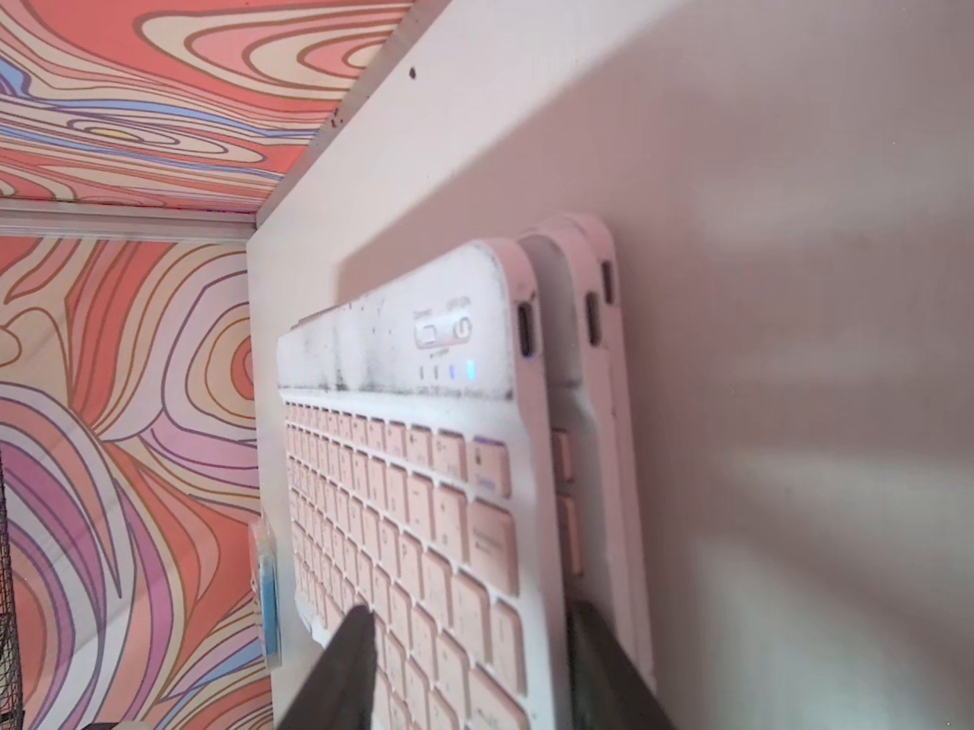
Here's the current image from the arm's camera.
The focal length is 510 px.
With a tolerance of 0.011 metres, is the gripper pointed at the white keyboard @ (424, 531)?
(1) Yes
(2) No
(2) No
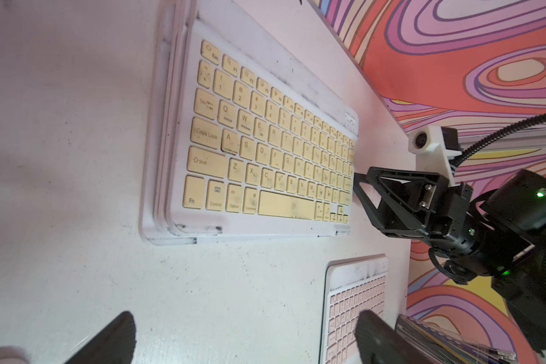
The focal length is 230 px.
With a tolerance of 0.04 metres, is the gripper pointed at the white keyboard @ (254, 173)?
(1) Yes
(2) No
(1) Yes
